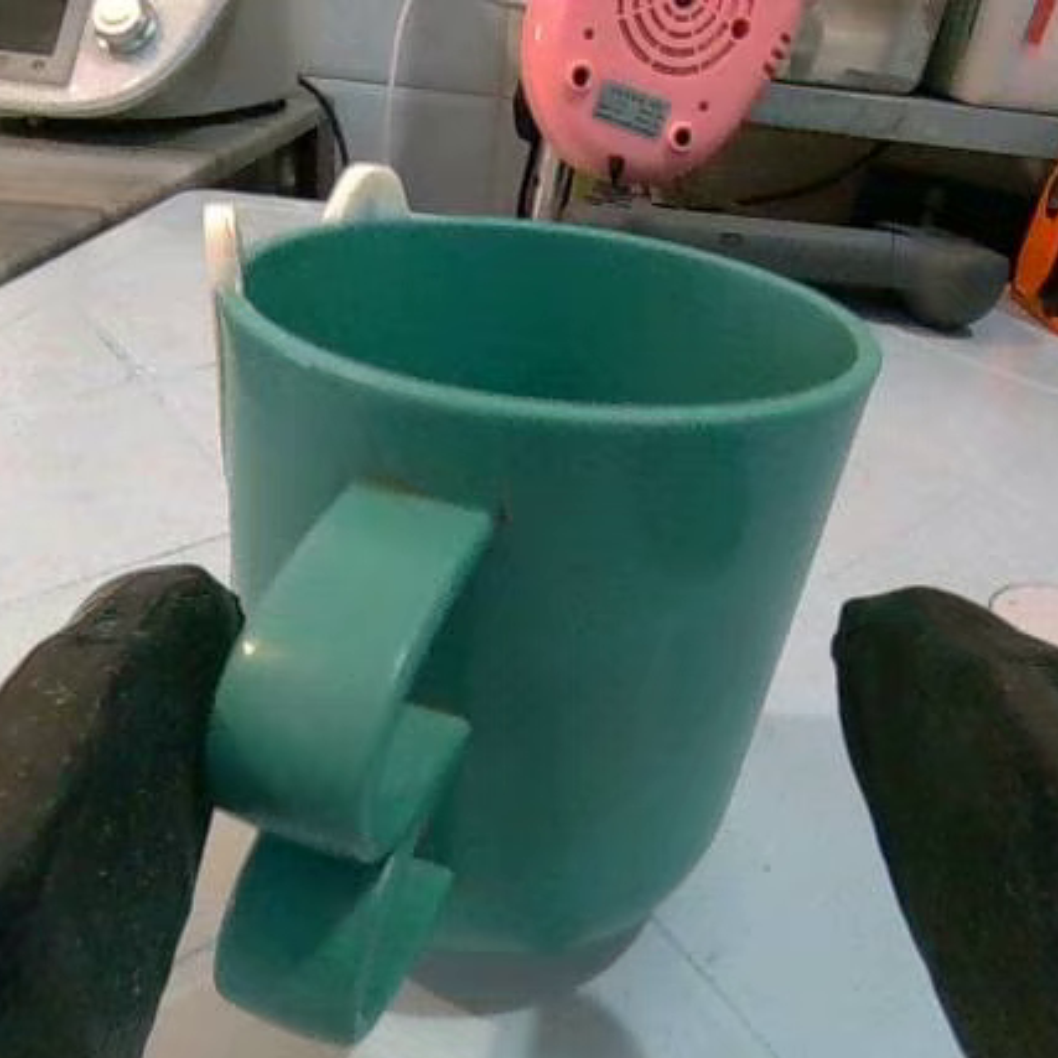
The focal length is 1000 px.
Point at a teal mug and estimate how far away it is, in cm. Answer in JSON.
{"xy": [536, 581], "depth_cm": 9.9}
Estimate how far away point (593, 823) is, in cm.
12.5
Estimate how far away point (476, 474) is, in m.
0.093
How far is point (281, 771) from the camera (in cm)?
7.8
